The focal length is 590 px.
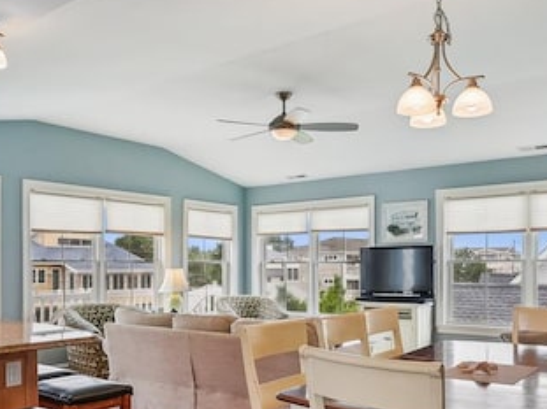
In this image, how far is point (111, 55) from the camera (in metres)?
3.99

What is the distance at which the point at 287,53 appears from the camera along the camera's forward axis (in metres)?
4.59

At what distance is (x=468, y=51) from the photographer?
448 cm

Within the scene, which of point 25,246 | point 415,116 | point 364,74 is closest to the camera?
point 415,116

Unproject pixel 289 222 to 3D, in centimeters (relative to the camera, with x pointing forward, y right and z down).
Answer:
(895, 24, 28)

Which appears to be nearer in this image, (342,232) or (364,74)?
(364,74)

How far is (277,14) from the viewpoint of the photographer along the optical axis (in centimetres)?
342

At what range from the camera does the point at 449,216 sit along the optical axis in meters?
7.51

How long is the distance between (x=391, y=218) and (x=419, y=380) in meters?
6.53

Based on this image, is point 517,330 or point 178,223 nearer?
point 517,330

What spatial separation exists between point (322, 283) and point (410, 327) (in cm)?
186

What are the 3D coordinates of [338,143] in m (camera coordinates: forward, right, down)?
(7.36, 0.80, -0.74)

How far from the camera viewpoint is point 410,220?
7.80 metres

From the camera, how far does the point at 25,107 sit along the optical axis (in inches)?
218

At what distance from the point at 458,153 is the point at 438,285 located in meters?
1.65

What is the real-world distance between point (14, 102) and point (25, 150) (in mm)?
1286

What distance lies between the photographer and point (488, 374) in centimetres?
240

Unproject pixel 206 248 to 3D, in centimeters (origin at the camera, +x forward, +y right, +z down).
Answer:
(873, -100, 67)

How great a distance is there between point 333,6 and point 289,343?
1.86 m

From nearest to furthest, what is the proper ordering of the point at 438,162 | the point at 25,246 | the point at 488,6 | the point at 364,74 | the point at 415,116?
the point at 415,116 → the point at 488,6 → the point at 364,74 → the point at 25,246 → the point at 438,162

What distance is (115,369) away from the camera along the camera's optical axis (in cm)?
493

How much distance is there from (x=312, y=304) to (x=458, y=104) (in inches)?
237

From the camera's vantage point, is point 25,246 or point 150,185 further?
point 150,185
